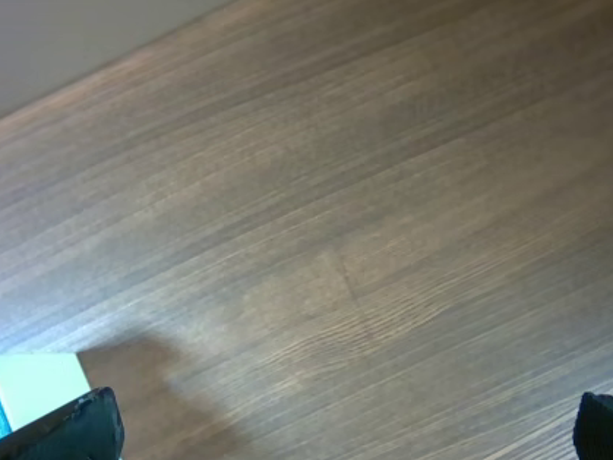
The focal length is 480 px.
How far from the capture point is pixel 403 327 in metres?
0.41

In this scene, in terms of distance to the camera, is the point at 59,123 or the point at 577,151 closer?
the point at 577,151

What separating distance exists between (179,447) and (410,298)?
0.782 ft

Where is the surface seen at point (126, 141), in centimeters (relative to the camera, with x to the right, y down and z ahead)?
(-17.9, -8.9, 50.2)

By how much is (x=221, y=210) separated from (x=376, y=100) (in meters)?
0.19

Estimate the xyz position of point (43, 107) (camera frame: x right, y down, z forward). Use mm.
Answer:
(-272, -127, 528)

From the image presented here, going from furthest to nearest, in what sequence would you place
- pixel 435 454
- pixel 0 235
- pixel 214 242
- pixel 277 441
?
pixel 0 235 → pixel 214 242 → pixel 277 441 → pixel 435 454

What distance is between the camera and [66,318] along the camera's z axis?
1.528 ft

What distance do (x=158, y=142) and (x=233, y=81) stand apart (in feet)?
0.32

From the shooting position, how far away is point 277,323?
43.1 cm

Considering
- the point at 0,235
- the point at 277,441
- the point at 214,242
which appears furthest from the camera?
the point at 0,235

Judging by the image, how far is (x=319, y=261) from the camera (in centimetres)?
43.8

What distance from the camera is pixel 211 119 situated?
0.49 m

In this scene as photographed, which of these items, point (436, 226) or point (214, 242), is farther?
point (214, 242)

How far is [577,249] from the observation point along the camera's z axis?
0.40m

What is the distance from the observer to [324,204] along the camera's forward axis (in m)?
0.45

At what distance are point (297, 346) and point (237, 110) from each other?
241 millimetres

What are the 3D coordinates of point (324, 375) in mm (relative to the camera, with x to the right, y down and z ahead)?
(16, 127, 412)

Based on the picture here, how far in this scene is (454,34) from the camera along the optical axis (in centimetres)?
47.2

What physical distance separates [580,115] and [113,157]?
46.1 centimetres

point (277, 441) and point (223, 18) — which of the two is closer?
point (277, 441)

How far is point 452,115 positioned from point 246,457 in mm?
364

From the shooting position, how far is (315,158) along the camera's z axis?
0.46m
